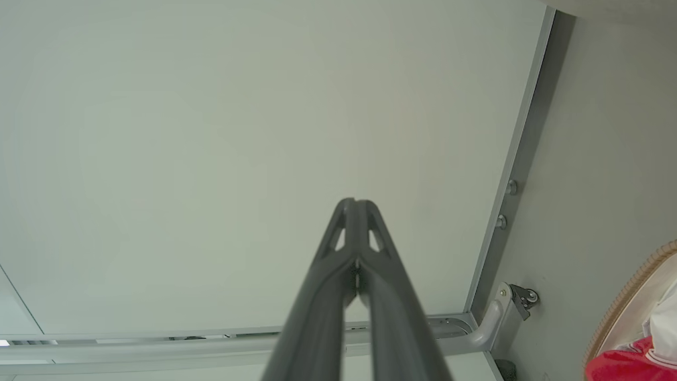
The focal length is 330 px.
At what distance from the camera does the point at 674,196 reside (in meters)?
0.43

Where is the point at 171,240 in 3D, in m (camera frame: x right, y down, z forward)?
(-0.371, 0.112, 0.742)

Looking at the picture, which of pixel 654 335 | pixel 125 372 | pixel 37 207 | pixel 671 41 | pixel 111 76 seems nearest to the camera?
pixel 654 335

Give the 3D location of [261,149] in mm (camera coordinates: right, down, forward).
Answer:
(-154, -81, 666)

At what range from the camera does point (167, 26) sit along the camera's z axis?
1.769 ft

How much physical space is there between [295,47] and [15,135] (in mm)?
545

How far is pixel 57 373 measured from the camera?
0.76 m

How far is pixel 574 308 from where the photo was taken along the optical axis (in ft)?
2.08

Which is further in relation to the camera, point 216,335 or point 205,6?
point 216,335

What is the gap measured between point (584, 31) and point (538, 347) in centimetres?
67.5

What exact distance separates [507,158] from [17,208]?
104.4 centimetres

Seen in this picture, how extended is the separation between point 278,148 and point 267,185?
3.43 inches

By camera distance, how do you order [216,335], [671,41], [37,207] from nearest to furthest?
[671,41], [37,207], [216,335]

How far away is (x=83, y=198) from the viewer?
673 millimetres

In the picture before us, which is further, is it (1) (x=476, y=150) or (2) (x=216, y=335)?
(2) (x=216, y=335)

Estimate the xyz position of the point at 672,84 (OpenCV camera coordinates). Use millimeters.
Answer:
(468, -148, 428)

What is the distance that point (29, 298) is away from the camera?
0.79m

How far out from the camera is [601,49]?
1.782 feet

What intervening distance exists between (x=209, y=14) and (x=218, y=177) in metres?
0.30

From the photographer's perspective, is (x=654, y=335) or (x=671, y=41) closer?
(x=654, y=335)

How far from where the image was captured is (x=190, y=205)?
706mm

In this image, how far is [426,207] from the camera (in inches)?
30.32

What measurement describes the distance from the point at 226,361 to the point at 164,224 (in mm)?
362
